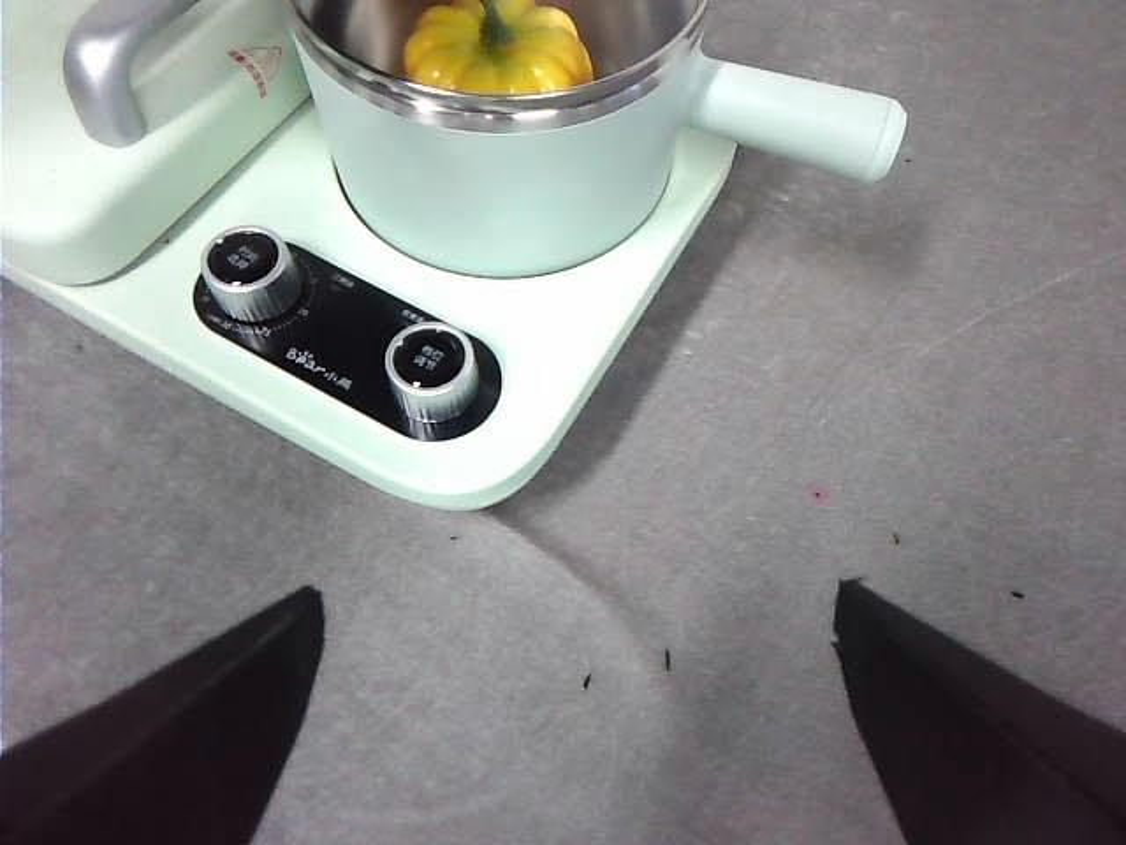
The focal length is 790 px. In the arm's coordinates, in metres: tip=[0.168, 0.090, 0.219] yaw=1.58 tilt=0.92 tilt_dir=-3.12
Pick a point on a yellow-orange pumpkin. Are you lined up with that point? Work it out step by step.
Yellow-orange pumpkin: pixel (498, 44)
Spot straight below the gripper: (580, 781)
Error right in the picture ≈ -0.034 m
Error up in the picture ≈ 0.258 m
Picture right, in the arm's axes = (cos(yaw), sin(yaw)) = (cos(1.58), sin(1.58)) = (-0.009, 1.000)
Picture up, in the arm's axes = (-sin(yaw), cos(yaw)) = (-1.000, -0.009)
Move = error right × picture right + error up × picture up = -0.034 × (-0.009, 1.000) + 0.258 × (-1.000, -0.009) = (-0.258, -0.036) m
Goal = tip + move = (0.168, 0.090) + (-0.258, -0.036) = (-0.090, 0.054) m
Distance to move = √((-0.258)² + (-0.036)²) = 0.260 m
Lined up (within 0.02 m)? 0.260 ≥ 0.02, so no
